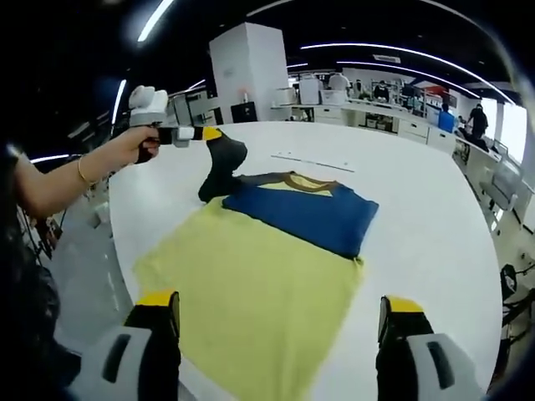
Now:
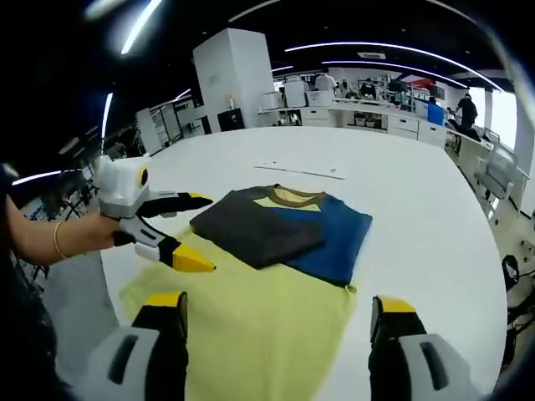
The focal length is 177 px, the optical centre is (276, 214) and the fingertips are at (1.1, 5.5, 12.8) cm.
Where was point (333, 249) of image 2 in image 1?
[343, 228]
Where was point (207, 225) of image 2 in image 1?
[224, 203]
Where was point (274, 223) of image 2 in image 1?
[289, 203]
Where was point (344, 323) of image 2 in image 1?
[353, 292]
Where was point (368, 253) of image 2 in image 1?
[374, 234]
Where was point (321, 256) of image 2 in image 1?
[331, 232]
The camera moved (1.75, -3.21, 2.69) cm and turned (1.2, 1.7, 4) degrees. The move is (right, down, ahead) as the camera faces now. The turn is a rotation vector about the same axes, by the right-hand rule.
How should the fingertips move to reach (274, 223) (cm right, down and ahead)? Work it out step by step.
Same point in image 1: (289, 203)
Lens distortion: small
Corrected for the turn = (289, 203) rotated by (-1.2, -1.7, -4) degrees = (283, 206)
Disparity in y = 206 - 223 = -17 px
Pixels from centre = 206 - 214 = -8 px
Depth = (focal length * move down - pixels from centre * move ahead) / disparity = (177 * (-3.21) - (-8) * 2.69) / (-17) = (-568.17 - (-21.52)) / (-17) = -546.65 / (-17) = 32.2 cm
Right of the camera = (x - centre x) * depth / focal length = (274 - 276) * 32.2 / 177 = -0.4 cm
Down from the camera = (y - centre y) * depth / focal length = (223 - 214) * 32.2 / 177 = 1.6 cm
From the fingertips = (right, down, depth) - fingertips = (-0.4, 1.6, 32.2) - (1.1, 5.5, 12.8) = (-1.5, -3.9, 19.4) cm
Between the fingers? no
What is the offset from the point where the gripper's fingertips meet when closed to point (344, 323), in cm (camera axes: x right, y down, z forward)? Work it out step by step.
Same point in image 1: (353, 292)
Lens distortion: too large to triangulate
Estimated depth ≈ 17.1 cm
Right of the camera ≈ 8.2 cm
Down from the camera ≈ 13.1 cm
From the fingertips = (right, down, depth) - fingertips = (8.2, 13.1, 17.1) - (1.1, 5.5, 12.8) = (7.1, 7.6, 4.3) cm
Between the fingers? no
